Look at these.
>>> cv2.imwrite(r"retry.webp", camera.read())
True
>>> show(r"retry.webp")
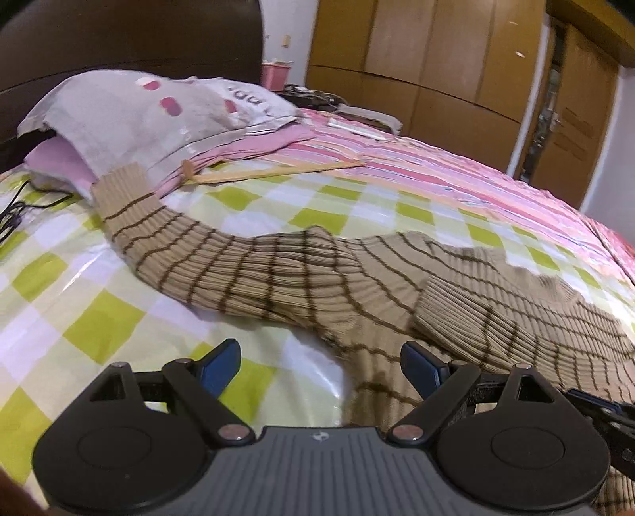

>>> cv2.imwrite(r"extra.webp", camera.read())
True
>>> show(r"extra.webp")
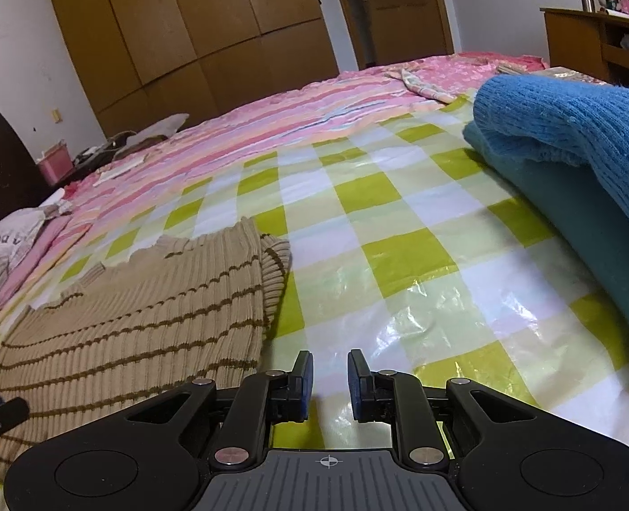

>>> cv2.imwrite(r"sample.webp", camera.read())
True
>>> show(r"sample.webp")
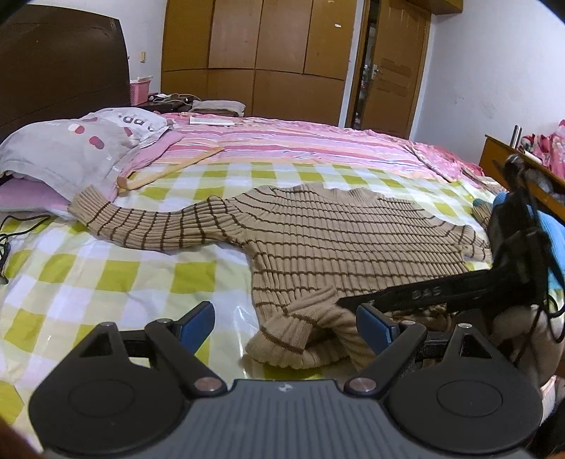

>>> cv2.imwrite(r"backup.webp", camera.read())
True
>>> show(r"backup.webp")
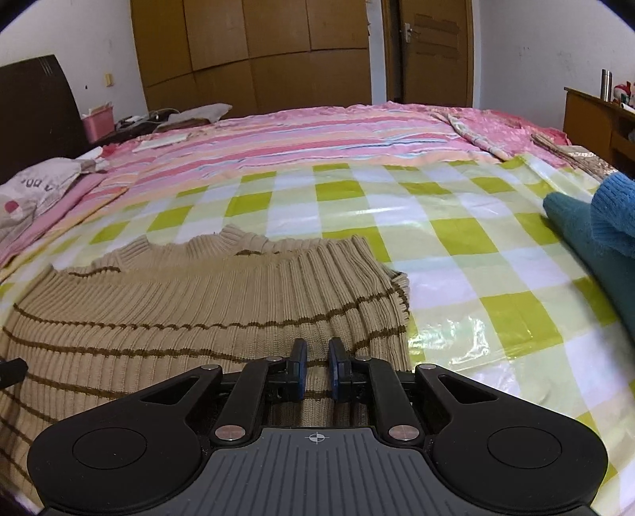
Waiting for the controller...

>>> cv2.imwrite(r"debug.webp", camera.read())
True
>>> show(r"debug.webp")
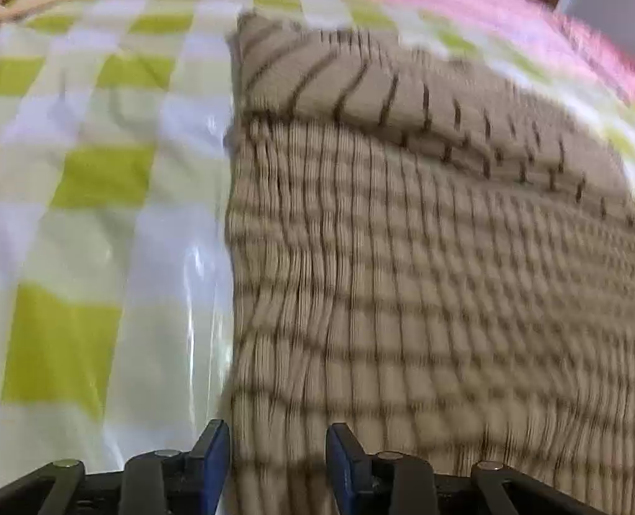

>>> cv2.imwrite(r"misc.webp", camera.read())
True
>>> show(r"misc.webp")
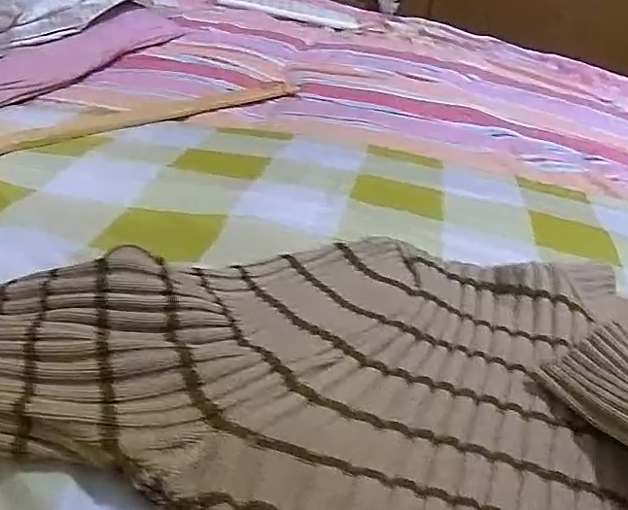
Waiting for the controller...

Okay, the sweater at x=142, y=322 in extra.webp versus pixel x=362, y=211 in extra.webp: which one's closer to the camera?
sweater at x=142, y=322 in extra.webp
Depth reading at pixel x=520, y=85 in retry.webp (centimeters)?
144.5
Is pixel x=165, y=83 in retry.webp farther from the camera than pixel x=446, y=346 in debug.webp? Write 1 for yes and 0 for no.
1
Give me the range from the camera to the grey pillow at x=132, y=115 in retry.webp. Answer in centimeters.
29.1
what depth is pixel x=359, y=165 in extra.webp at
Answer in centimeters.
37.2
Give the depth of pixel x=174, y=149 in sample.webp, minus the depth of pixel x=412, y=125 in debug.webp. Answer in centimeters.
46.2
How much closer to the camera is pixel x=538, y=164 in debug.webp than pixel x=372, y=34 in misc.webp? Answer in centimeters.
71.2
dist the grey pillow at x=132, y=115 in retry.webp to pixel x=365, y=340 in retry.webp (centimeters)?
38.9
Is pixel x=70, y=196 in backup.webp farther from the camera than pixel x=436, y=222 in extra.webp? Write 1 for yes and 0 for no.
1
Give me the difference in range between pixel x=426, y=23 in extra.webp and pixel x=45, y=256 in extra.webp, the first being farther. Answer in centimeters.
154.8
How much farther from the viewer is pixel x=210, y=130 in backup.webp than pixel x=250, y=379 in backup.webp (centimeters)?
82.5
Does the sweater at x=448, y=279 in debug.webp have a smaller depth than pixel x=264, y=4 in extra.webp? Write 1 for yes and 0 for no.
1
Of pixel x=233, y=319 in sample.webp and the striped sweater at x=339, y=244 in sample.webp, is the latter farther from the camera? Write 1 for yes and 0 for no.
1
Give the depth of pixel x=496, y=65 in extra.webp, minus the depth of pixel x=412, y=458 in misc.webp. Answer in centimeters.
50.1
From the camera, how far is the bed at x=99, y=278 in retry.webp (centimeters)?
20.6
